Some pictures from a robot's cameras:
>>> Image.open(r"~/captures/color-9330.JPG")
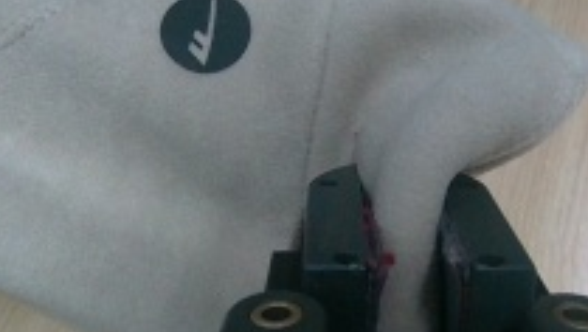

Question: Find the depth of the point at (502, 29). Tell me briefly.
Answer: About 11.2 cm from the camera.

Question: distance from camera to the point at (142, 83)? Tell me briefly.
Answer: Roughly 12.0 cm from the viewpoint.

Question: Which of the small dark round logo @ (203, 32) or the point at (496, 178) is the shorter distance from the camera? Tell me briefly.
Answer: the small dark round logo @ (203, 32)

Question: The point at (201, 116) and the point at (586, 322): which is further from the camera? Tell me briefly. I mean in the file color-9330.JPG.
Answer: My answer is the point at (201, 116).

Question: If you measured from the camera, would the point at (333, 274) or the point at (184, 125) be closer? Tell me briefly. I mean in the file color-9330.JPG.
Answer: That would be the point at (333, 274).

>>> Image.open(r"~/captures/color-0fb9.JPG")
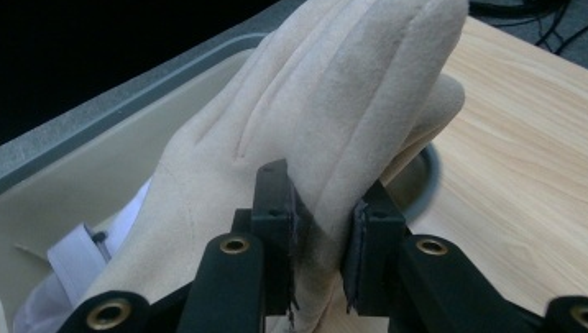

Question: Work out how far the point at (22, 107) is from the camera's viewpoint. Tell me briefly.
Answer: The point at (22, 107) sits about 119.1 cm away.

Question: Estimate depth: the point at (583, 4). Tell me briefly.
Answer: I'd estimate 139.2 cm.

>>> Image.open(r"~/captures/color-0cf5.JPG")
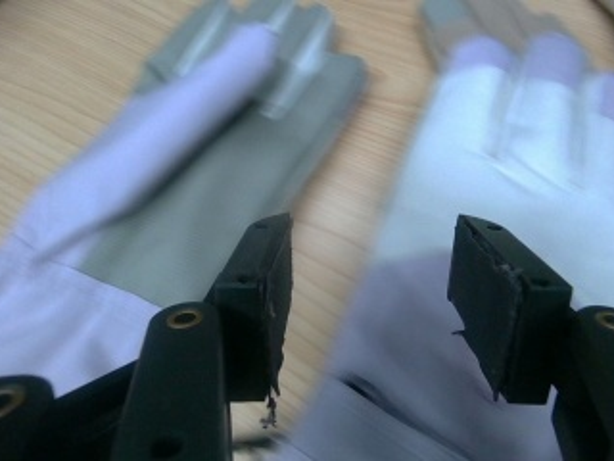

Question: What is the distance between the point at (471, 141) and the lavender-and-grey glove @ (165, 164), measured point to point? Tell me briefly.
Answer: ~12.2 cm

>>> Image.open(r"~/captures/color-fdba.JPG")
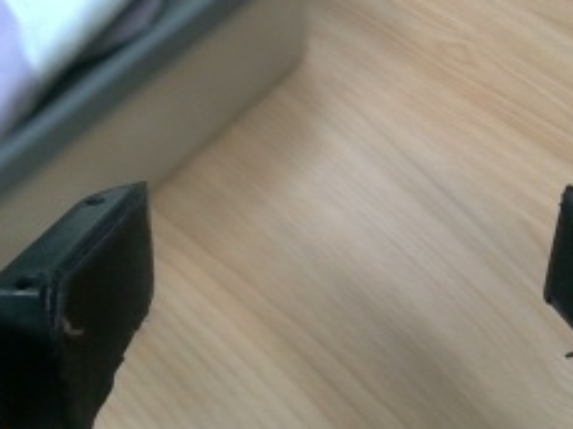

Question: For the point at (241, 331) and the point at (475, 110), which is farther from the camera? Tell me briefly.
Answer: That's the point at (475, 110).

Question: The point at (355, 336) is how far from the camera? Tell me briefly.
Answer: Roughly 22.0 cm from the viewpoint.

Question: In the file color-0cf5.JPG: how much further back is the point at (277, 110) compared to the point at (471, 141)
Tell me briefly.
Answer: The point at (277, 110) is farther by 5.3 cm.

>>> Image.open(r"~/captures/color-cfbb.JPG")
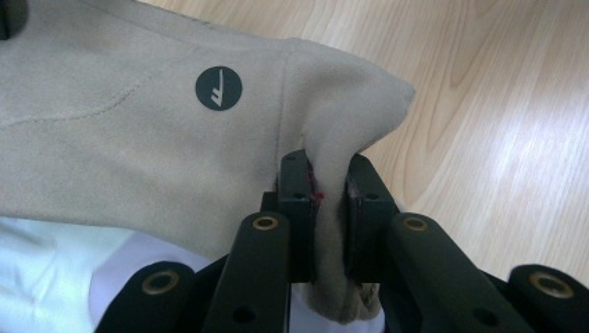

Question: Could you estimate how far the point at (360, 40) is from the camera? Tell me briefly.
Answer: Looks like 23.9 cm.

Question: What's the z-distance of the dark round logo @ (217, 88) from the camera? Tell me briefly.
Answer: 12.6 cm from the camera.

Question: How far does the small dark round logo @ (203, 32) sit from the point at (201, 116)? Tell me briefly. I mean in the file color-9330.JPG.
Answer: Just about 2.0 cm.

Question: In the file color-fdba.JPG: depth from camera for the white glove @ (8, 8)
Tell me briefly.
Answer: It's about 19.9 cm away.

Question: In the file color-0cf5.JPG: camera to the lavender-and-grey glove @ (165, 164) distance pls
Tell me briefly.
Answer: Somewhere near 17.7 cm.

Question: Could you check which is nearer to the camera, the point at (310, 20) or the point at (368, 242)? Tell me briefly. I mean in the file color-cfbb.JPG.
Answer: The point at (368, 242) is nearer the lens.

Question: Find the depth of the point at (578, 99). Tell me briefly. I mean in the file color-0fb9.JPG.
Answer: Around 31.9 cm.

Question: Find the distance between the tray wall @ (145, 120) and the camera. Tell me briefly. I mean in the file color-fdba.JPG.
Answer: Roughly 20.0 cm.

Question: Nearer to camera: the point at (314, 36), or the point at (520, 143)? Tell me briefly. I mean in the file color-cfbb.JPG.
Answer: It looks like the point at (520, 143) is nearer.

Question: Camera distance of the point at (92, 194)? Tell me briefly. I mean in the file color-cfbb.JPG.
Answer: Looks like 11.4 cm.

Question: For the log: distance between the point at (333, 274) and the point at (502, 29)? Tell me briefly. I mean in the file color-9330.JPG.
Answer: 6.3 cm or so.

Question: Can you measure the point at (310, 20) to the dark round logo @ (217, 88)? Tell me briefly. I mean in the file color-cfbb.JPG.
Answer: It comes to 16.6 cm.

